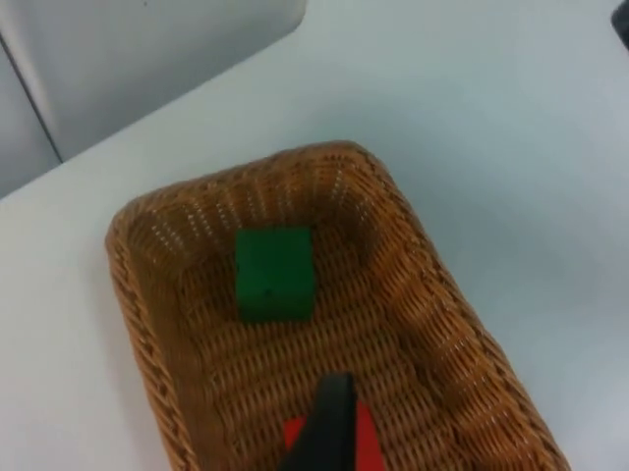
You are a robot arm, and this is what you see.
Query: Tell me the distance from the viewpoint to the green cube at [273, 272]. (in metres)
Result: 0.382 metres
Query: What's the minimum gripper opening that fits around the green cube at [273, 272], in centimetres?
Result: 5.0 centimetres
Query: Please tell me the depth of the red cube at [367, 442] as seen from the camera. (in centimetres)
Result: 33.2 centimetres
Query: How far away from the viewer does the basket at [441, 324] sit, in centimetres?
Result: 38.5 centimetres
